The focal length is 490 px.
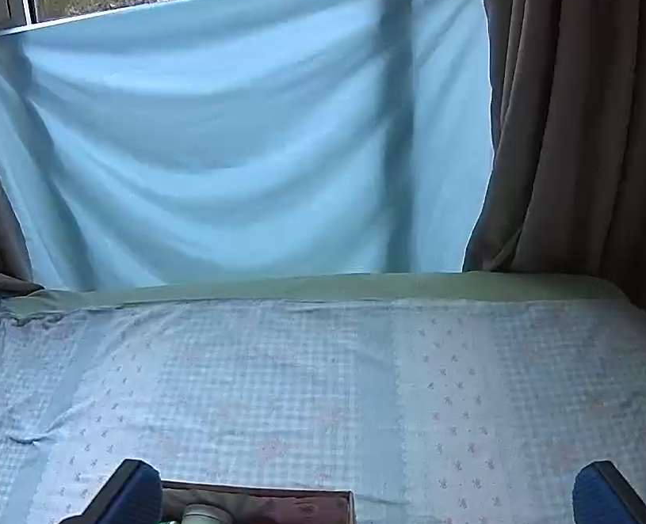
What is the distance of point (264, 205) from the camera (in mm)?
1142

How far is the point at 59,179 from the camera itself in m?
1.136

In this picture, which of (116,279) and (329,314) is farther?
(116,279)

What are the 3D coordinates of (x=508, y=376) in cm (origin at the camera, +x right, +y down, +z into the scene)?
(29.5, 17.8, 72.1)

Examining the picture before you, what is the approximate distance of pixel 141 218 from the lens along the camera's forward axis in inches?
46.64

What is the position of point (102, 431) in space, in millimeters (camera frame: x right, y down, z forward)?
(-372, 268, 715)

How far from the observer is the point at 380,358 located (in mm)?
787

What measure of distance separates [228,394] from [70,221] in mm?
773

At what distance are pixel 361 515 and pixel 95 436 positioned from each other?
45.5 cm

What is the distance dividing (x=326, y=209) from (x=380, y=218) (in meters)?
0.127

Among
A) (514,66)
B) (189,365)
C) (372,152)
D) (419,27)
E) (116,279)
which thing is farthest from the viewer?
(116,279)

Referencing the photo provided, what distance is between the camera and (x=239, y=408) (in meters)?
0.734

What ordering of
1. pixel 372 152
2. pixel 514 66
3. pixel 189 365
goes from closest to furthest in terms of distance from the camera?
1. pixel 514 66
2. pixel 189 365
3. pixel 372 152

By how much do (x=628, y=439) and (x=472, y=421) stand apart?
0.815 ft

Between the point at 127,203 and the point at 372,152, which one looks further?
the point at 127,203

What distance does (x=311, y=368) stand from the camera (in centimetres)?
78.6

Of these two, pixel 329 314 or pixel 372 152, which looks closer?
pixel 329 314

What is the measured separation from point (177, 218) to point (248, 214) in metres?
0.183

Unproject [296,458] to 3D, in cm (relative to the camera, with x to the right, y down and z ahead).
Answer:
(-4.0, 27.5, 64.7)

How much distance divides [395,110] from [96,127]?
0.694 meters

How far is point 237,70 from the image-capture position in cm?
96.9

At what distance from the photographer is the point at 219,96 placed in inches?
39.45

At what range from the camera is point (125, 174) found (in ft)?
3.672
